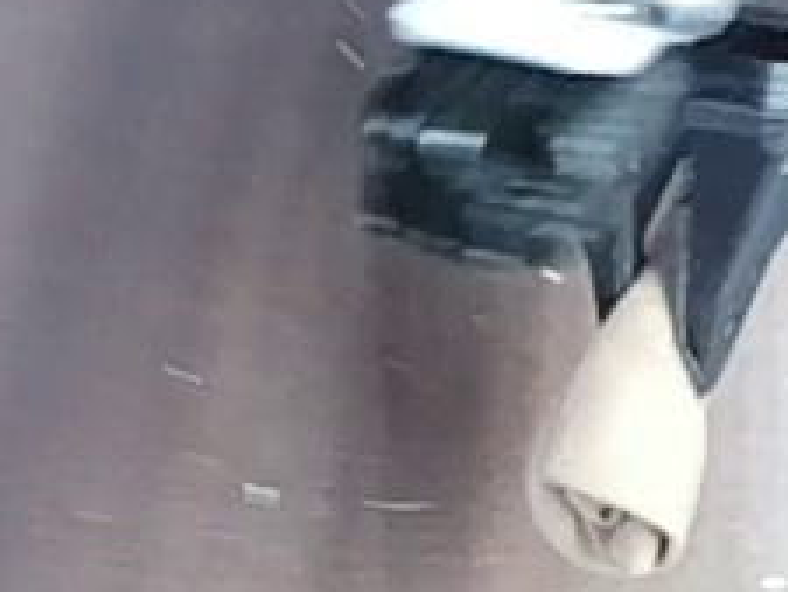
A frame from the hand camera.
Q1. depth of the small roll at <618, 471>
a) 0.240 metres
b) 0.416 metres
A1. a) 0.240 metres

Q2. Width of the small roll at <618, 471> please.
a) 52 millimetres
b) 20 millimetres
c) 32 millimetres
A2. c) 32 millimetres

